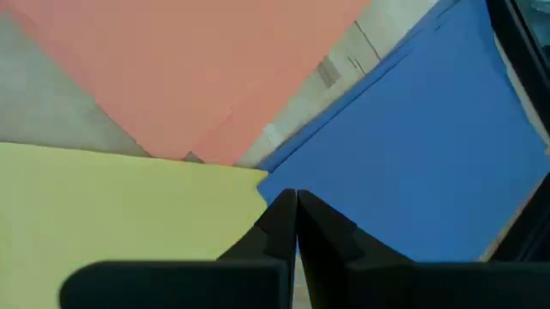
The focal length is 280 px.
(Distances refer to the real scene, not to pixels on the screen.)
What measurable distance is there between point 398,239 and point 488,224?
127 millimetres

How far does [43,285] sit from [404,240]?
0.294m

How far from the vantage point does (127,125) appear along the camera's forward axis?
19.5cm

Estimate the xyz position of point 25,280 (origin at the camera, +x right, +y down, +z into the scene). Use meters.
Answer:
(-0.160, 0.081, 0.178)

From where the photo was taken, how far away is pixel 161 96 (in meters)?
0.201

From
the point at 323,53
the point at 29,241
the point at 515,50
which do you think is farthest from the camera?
the point at 515,50

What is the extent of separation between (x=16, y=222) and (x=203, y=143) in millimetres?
126

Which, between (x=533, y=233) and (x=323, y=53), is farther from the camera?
(x=533, y=233)

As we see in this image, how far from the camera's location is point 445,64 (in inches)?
11.19

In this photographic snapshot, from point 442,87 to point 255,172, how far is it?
0.696 ft

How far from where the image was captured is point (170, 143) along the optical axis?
20.4cm

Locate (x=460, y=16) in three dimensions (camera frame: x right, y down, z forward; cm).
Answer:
(19.2, -14.2, 28.7)

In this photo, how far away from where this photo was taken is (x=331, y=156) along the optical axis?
245 millimetres

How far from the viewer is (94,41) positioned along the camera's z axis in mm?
187

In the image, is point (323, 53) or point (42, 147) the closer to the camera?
point (42, 147)

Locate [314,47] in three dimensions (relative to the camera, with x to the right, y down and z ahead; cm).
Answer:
(3.4, -9.1, 23.7)

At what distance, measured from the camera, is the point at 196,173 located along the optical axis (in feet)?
0.686

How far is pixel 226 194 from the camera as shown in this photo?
217mm

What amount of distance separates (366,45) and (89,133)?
0.234 meters

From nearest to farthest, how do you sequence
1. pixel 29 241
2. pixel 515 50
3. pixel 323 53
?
pixel 29 241 < pixel 323 53 < pixel 515 50

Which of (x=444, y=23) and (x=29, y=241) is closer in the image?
(x=29, y=241)

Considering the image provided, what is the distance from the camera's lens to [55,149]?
0.593 feet

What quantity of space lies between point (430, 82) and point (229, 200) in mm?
227
